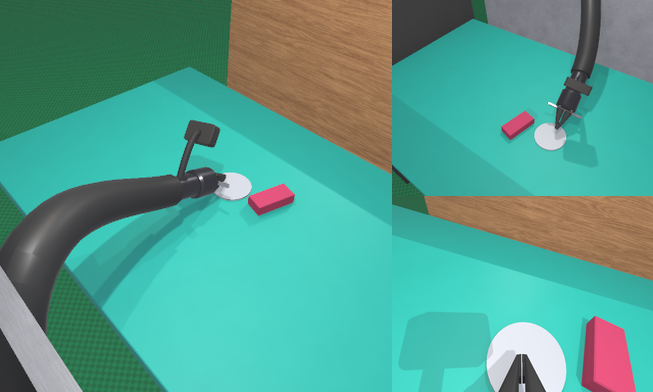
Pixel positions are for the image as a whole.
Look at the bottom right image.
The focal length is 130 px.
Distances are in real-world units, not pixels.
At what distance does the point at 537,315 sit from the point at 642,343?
0.569 ft

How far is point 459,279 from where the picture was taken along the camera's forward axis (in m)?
0.213

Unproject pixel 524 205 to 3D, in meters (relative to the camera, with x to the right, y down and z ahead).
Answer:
(0.005, -0.335, 0.475)

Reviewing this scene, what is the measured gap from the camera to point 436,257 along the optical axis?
0.794 feet

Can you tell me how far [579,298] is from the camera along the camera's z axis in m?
0.244

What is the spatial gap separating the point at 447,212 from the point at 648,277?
0.940 m

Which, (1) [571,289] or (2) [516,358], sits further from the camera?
(1) [571,289]

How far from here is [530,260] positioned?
0.310m

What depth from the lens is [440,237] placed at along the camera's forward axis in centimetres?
29.6

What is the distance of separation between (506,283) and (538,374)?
0.151 meters

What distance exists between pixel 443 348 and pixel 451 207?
61.7 centimetres

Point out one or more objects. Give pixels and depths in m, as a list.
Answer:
- coaster (536, 350): 0.151 m
- block (606, 358): 0.140 m

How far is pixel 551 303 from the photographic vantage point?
220 millimetres

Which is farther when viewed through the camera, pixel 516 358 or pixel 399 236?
pixel 399 236

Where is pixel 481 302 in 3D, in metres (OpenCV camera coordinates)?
(-0.061, 0.013, 0.189)

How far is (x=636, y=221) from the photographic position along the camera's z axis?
44.3cm

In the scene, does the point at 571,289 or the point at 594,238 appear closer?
the point at 571,289

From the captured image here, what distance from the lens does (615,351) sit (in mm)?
149
